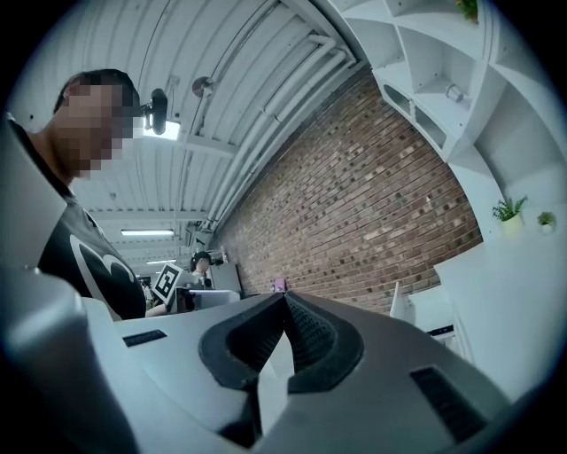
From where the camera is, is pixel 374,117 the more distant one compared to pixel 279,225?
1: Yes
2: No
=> 2
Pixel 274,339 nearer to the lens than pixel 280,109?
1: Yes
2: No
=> 1
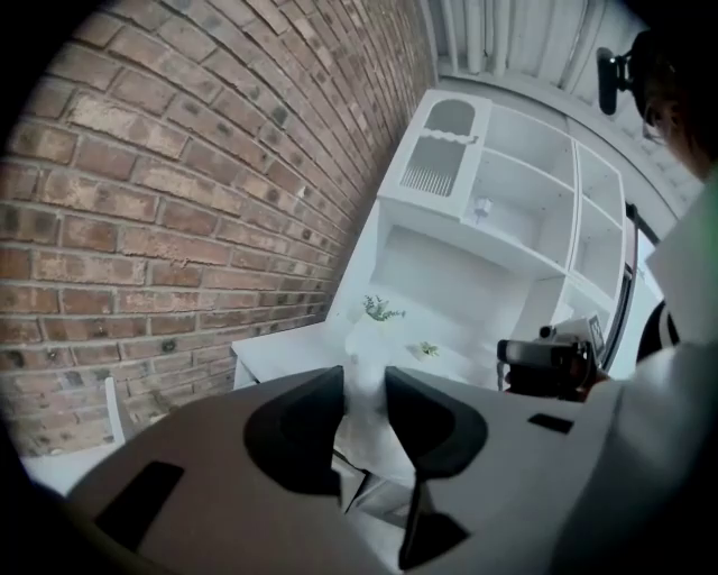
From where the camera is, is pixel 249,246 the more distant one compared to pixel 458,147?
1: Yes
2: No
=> 2
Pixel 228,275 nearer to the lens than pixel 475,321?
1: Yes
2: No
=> 1
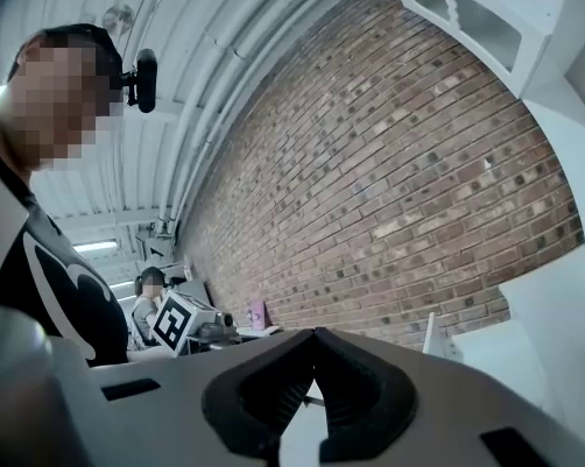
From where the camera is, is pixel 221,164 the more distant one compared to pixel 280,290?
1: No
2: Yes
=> 2
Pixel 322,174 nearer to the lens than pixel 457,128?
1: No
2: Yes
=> 1
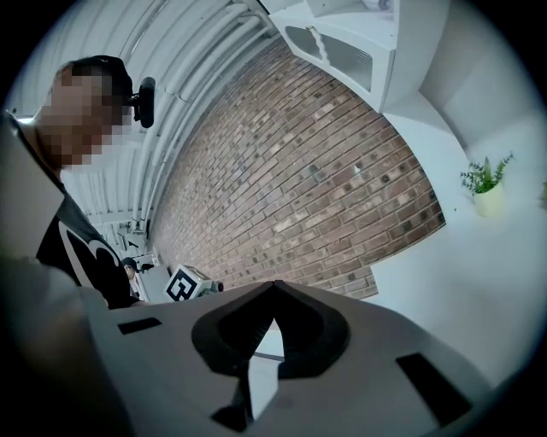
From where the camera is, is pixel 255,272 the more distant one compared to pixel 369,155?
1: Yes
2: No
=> 1
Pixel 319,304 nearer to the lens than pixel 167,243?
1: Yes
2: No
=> 1
